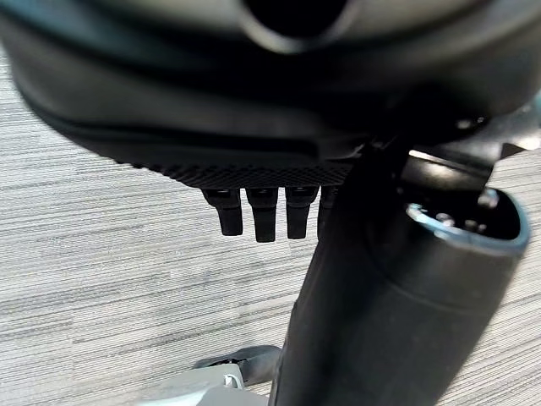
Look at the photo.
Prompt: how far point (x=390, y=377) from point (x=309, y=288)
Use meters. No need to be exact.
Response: 0.03m

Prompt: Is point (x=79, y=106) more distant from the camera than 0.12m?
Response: no

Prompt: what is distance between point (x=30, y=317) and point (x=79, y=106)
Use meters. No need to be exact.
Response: 0.69m

